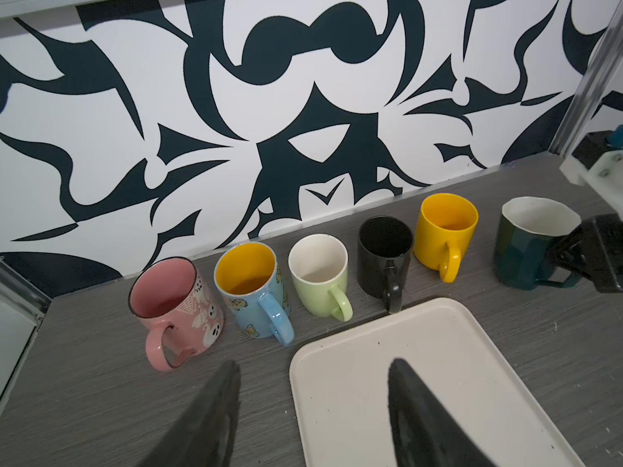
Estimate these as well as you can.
If a robot asked for the item further left, in the camera's view, chose wrongly, which did it take, the black mug at pixel x=384, y=233 or the dark green mug at pixel x=536, y=219?

the dark green mug

To slide the black mug at pixel x=384, y=233 away from the dark green mug at pixel x=536, y=219, which way should I push it, right or left, from the camera's view?

left

